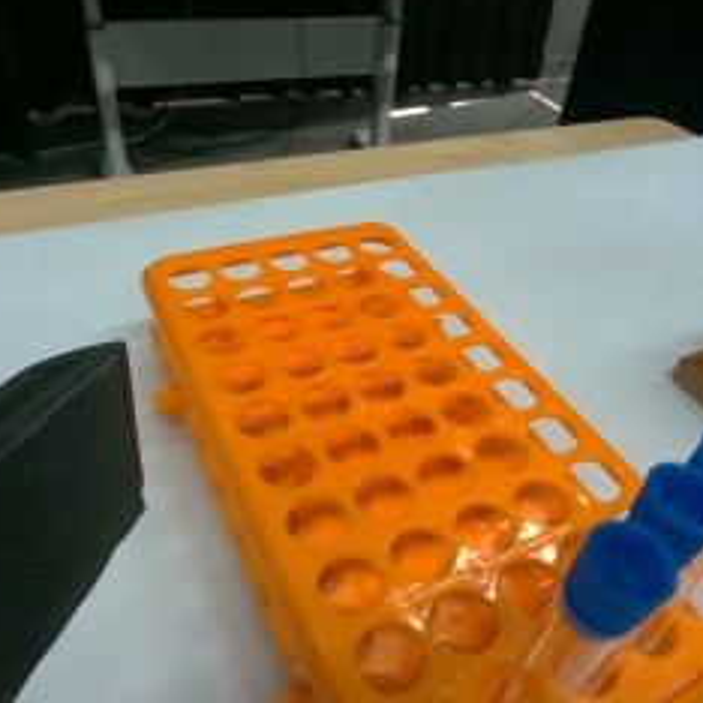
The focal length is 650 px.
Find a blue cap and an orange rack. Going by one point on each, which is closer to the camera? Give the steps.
Blue cap: at (620, 581), depth ~ 11.2 cm
Orange rack: at (416, 479), depth ~ 20.7 cm
Comparison: 11.2 < 20.7
Closer to the camera: blue cap
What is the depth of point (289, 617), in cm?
17.0
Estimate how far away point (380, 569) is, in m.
0.182
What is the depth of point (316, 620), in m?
0.168
